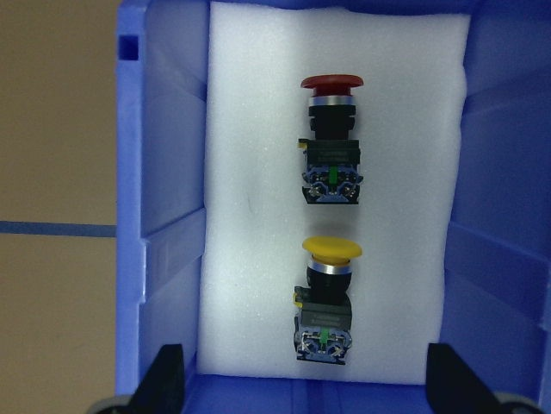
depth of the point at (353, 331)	28.4 centimeters
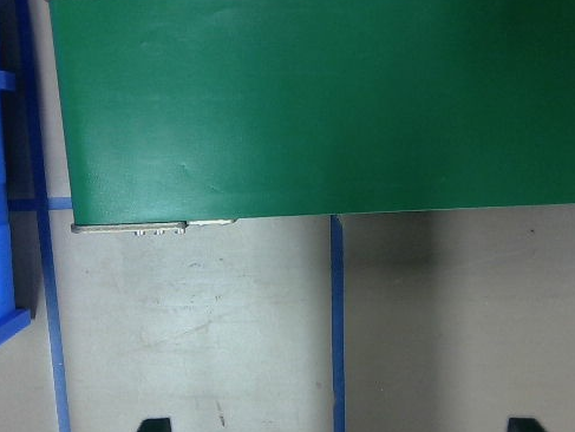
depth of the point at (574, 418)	46.7 centimeters
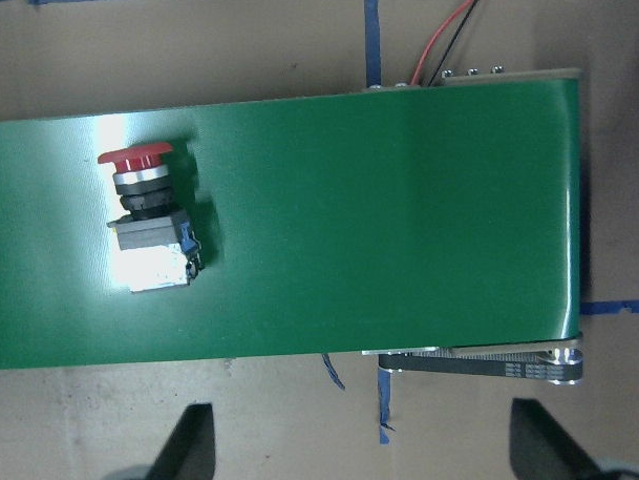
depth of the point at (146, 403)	38.3 centimeters
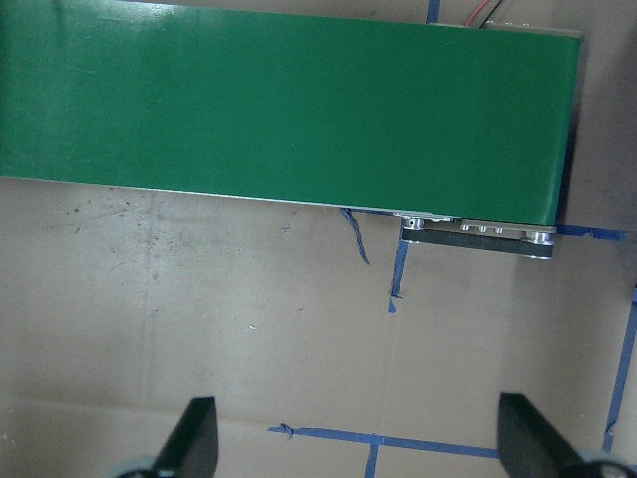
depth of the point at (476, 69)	36.9 centimeters
